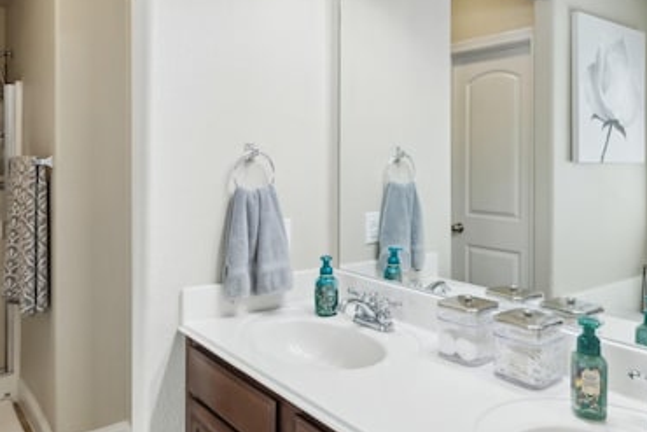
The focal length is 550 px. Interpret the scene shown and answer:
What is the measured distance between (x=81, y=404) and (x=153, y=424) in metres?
1.06

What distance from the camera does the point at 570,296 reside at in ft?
4.36

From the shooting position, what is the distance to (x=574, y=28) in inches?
50.7

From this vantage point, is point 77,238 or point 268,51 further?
point 77,238

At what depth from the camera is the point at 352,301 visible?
1.79 meters

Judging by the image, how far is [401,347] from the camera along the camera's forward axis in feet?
4.85

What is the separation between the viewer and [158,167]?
1605 millimetres

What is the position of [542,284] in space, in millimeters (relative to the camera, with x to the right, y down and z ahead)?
(552, 167, 1393)

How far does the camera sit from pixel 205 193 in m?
1.69

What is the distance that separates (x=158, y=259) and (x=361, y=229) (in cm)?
67

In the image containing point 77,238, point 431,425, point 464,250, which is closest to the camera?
point 431,425

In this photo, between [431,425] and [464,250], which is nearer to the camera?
[431,425]

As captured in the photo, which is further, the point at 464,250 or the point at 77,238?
the point at 77,238

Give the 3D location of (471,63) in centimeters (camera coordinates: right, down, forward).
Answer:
(42, -44, 153)

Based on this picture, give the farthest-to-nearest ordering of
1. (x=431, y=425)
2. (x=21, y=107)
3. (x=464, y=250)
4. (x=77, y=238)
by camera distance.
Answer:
(x=21, y=107) > (x=77, y=238) > (x=464, y=250) > (x=431, y=425)

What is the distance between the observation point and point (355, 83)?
6.14 ft

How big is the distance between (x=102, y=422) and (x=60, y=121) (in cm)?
139

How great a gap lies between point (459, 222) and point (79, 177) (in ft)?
5.69

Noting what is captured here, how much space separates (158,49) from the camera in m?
1.57

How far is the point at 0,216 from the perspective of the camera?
329 cm

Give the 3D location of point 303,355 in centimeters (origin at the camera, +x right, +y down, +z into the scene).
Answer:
(-6, 42, 172)

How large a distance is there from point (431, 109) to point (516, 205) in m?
0.41

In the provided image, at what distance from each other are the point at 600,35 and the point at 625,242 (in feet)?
1.56
